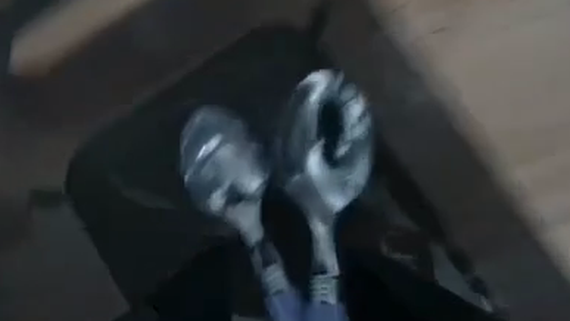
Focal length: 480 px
What's the depth to the point at <295, 231>?
1) 0.175 m 2) 0.038 m 3) 0.082 m 4) 0.018 m
1
distance from the point at <295, 231> to the point at <255, 248>?
0.016 m
From the camera, how far is the point at <61, 86>?
1) 0.109 m 2) 0.599 m 3) 0.192 m 4) 0.339 m
3
